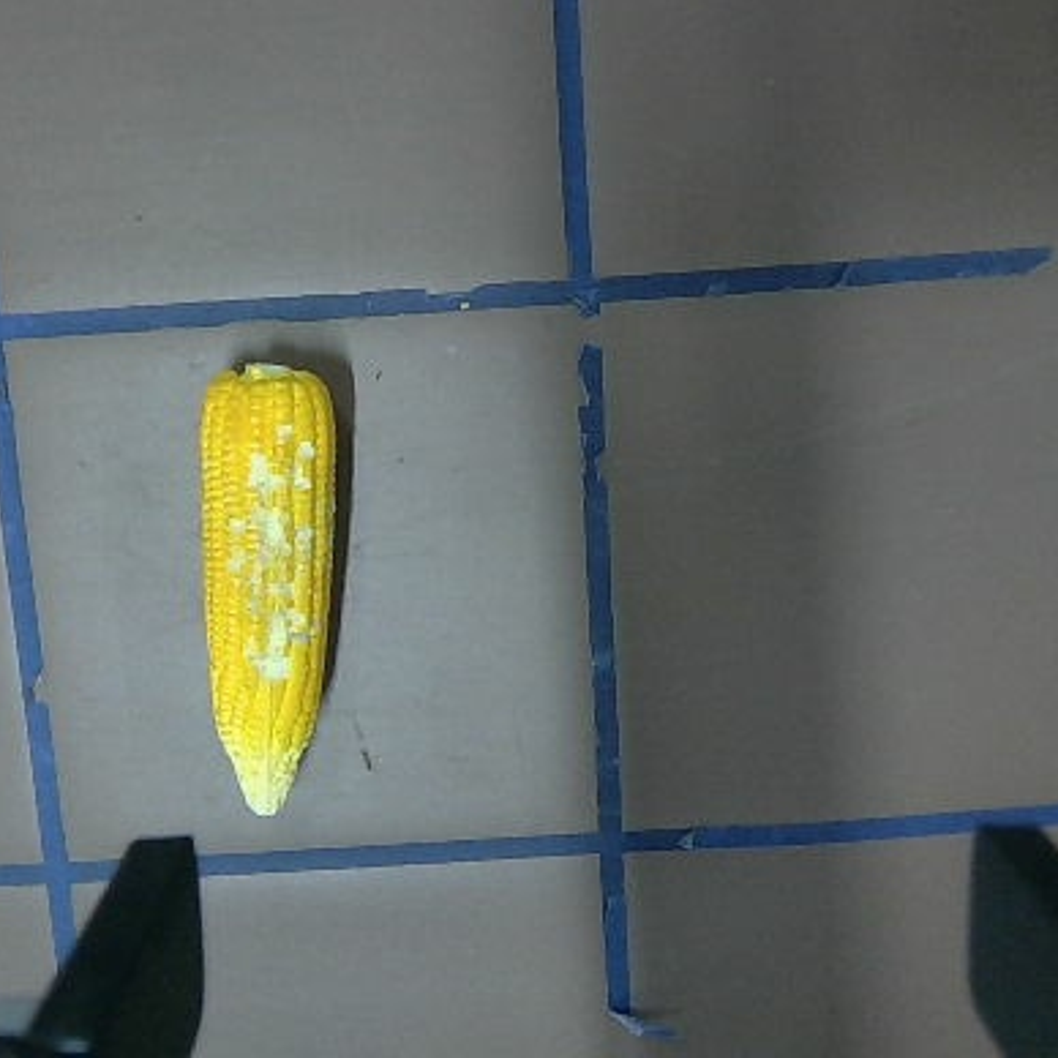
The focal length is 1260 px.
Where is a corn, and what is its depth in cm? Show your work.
Location: (265, 415)
Edges: (267, 366), (267, 813)
Size in the image = 813 - 366 = 447 px
True size ≈ 18.2 cm
Distance = focal length * true size / size in the image = 1260 * 18.2 / 447 = 51.3 cm
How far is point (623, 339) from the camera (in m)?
0.506
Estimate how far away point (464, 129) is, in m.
0.492
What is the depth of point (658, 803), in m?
0.542
